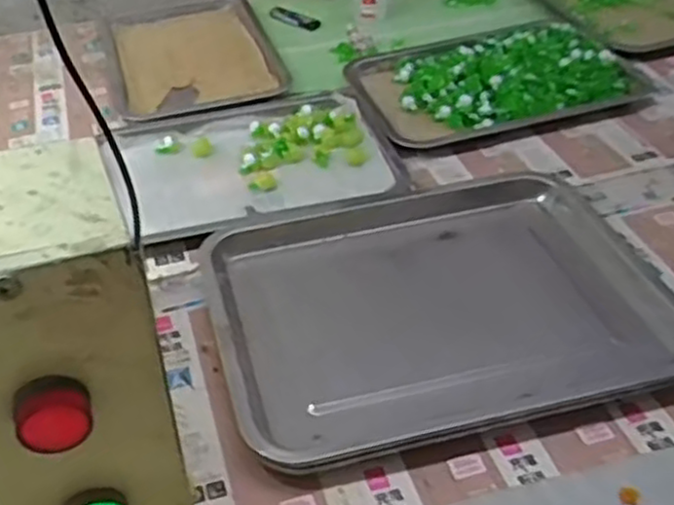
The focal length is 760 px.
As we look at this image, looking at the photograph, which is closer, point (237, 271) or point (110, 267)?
point (110, 267)

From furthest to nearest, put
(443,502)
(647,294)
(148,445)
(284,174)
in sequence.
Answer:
(284,174) > (647,294) > (443,502) > (148,445)

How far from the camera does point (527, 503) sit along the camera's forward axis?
19.38 inches

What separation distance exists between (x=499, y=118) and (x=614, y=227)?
19.1 centimetres

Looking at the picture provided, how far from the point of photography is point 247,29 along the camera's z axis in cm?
103.1

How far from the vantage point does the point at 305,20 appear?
3.406 ft

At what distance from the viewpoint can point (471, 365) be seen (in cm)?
64.5

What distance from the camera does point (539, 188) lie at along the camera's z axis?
0.72 metres

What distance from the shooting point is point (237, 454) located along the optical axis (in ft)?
1.72

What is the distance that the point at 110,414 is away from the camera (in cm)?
30.3

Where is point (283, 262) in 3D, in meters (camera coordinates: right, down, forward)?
(-0.047, 0.009, 0.666)

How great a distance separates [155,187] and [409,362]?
0.32 metres

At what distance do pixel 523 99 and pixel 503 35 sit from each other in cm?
16.2

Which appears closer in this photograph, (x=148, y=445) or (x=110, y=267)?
(x=110, y=267)

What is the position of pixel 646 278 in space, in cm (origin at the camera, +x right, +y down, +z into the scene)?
(24.8, 2.1, 62.9)

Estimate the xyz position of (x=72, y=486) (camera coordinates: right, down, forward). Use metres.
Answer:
(-0.115, 0.103, 0.323)

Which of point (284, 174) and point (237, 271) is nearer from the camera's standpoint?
point (237, 271)

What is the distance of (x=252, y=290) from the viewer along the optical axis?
634mm

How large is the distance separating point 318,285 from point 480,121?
28.6 centimetres

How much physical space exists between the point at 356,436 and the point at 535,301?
204mm

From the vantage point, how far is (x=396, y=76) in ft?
3.00

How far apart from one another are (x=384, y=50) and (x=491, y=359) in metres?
0.49

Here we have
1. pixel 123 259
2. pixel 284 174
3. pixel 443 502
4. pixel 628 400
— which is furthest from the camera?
pixel 284 174
